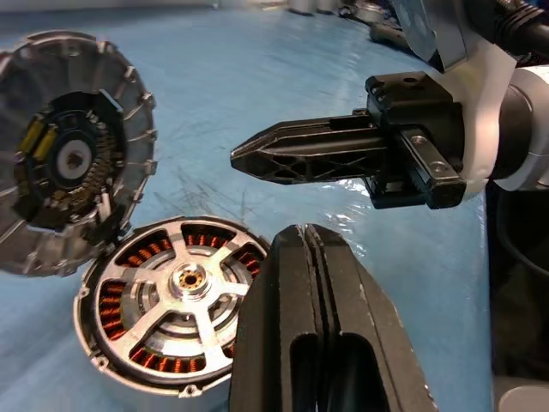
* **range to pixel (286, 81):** 0.452 m
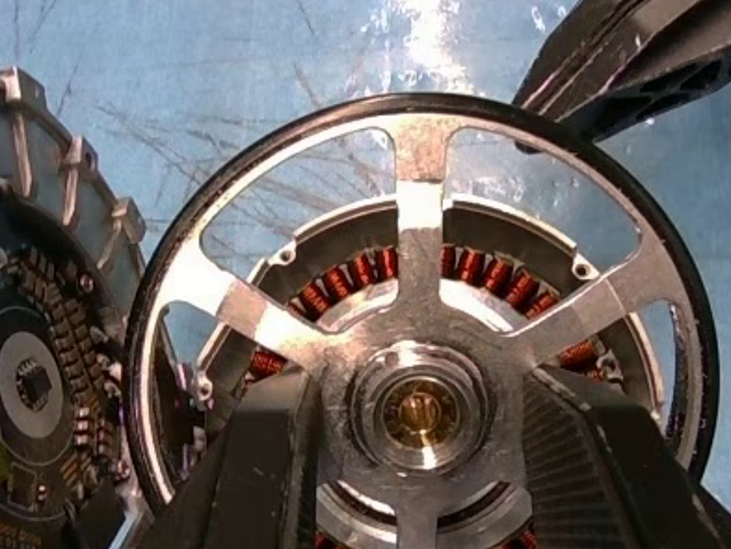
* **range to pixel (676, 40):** 0.135 m
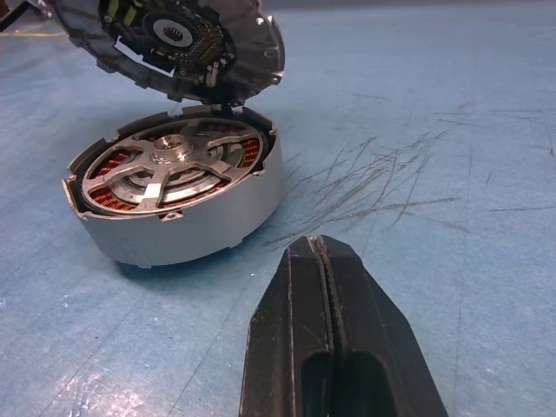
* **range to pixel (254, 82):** 0.171 m
